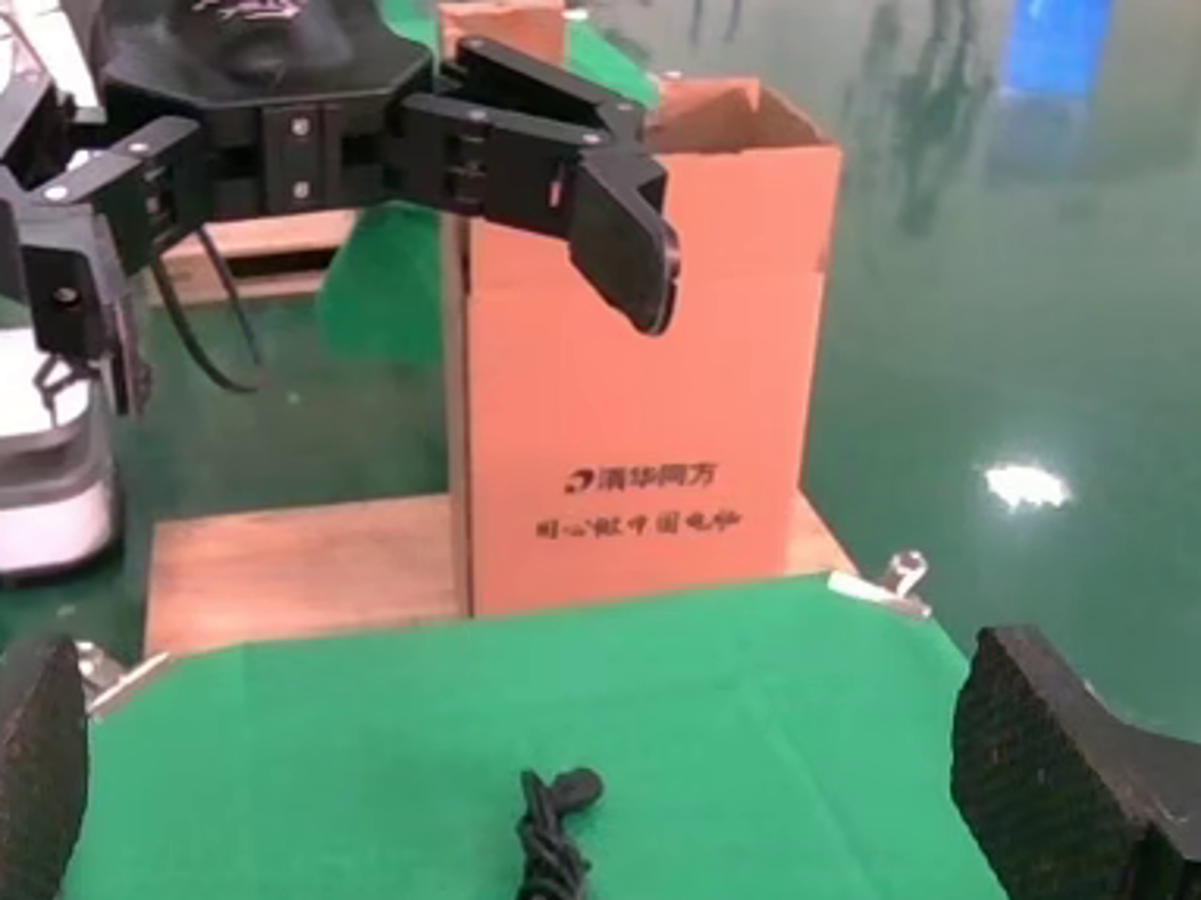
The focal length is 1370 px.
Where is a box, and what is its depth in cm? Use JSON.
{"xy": [622, 431], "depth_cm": 155.6}
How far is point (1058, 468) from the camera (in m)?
2.341
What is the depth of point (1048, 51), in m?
4.444
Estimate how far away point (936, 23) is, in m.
4.773
